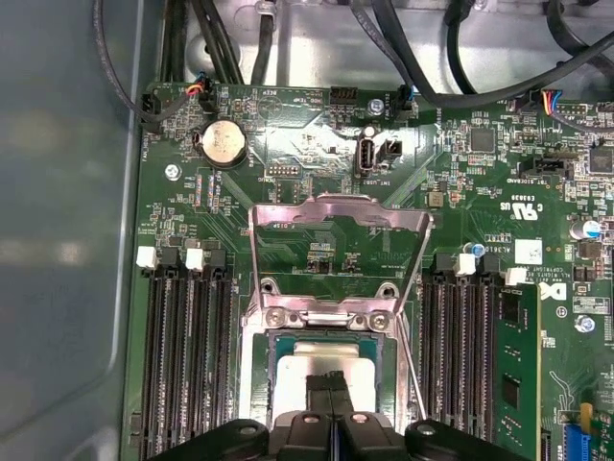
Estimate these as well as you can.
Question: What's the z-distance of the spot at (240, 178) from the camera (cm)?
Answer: 17.9

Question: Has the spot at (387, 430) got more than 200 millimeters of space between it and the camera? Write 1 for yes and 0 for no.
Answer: 0

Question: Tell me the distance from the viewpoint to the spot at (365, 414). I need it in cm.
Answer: 11.4

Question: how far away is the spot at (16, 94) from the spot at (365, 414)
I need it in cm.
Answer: 13.5

